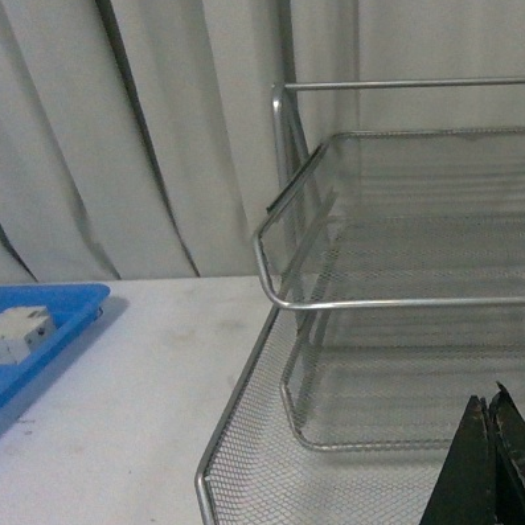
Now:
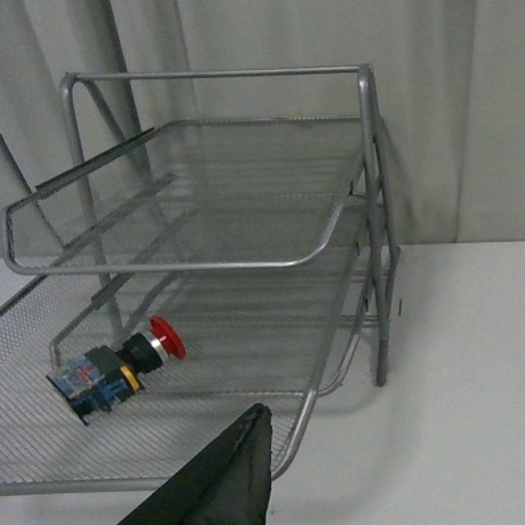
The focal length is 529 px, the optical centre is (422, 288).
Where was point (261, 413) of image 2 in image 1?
on the gripper
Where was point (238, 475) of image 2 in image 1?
on the gripper
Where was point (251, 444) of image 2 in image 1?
on the gripper
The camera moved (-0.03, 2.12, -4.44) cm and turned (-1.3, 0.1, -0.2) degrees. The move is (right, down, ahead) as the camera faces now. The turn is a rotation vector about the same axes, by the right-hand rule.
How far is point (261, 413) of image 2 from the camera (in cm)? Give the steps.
Match in image 1: it moves with the camera, so can't triangulate
Estimated depth ≈ 9.5 cm
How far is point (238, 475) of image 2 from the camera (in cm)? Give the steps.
Match in image 1: it moves with the camera, so can't triangulate
Estimated depth ≈ 8.3 cm
